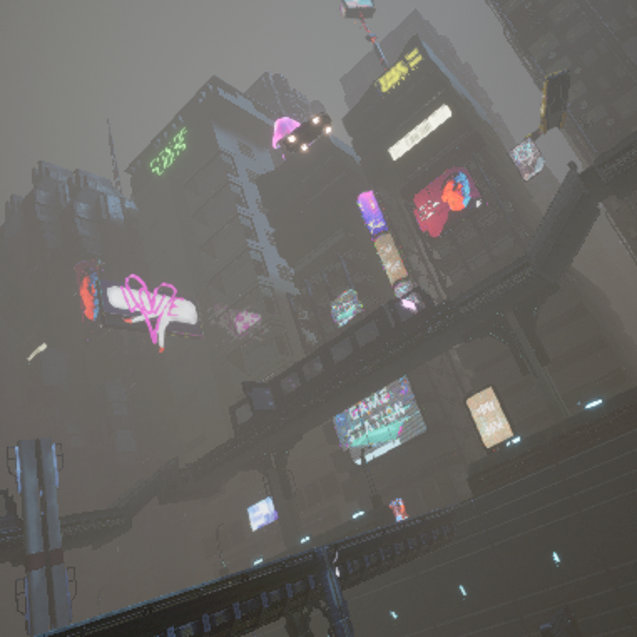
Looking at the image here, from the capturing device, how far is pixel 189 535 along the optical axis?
79.1 metres

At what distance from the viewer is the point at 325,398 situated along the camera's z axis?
4378cm

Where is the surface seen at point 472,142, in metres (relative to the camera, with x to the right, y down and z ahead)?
(14.66, -16.65, 48.55)

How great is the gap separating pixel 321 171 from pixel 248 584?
48.8m

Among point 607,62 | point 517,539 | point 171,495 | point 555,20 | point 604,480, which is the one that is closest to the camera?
point 604,480

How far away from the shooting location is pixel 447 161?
1974 inches

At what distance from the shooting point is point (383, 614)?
36.6m

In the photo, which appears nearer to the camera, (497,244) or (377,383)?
(377,383)

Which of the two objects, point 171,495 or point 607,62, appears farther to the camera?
point 171,495

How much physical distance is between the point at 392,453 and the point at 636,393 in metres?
27.0

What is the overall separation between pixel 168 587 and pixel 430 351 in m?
54.9

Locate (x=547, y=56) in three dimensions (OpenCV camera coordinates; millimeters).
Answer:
(20245, -23225, 44104)

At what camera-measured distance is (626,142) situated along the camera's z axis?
3032 cm

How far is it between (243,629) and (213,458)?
30.6 m

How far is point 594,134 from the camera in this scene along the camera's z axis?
4045 centimetres

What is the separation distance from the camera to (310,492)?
61960 mm

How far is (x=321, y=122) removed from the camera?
146 feet

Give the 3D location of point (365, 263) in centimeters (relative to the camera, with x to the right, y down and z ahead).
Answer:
(543, -613, 5859)

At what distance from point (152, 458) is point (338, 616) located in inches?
2512

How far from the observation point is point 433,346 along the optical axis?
1578 inches

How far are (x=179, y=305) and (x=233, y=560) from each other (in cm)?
3402

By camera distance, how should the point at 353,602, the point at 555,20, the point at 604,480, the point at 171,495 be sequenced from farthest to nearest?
the point at 171,495 → the point at 555,20 → the point at 353,602 → the point at 604,480
